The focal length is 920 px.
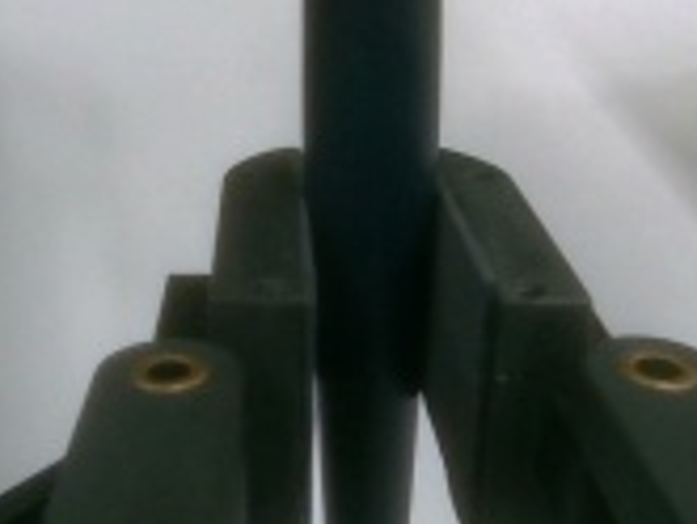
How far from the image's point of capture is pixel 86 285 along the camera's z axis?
0.236 metres

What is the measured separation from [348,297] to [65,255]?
0.560ft

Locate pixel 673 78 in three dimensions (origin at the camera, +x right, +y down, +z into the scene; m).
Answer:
(0.111, -0.064, 0.319)

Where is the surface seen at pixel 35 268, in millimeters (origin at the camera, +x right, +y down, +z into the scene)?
(-82, 2, 238)

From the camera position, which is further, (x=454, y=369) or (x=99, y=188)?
(x=99, y=188)

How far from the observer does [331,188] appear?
3.30 inches

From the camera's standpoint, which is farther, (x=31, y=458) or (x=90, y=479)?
(x=31, y=458)

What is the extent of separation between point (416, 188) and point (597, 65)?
0.255 metres

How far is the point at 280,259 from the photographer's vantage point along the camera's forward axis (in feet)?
0.252

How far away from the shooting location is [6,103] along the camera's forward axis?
11.01 inches

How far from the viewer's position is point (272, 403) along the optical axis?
74 millimetres

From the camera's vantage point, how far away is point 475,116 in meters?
0.296

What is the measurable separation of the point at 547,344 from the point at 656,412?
11 mm

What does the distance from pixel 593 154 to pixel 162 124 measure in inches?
5.25

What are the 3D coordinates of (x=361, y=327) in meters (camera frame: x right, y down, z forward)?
(0.001, 0.006, 0.090)

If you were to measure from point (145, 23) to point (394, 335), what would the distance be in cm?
25.2

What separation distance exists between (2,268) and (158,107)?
2.99 inches

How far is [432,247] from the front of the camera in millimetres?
90

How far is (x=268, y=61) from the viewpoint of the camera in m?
0.306

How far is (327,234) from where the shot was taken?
0.086 meters

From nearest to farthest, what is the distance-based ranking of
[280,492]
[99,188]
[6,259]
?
[280,492] → [6,259] → [99,188]

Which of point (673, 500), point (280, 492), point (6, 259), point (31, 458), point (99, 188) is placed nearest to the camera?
point (673, 500)

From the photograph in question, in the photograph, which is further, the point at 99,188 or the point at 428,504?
the point at 99,188
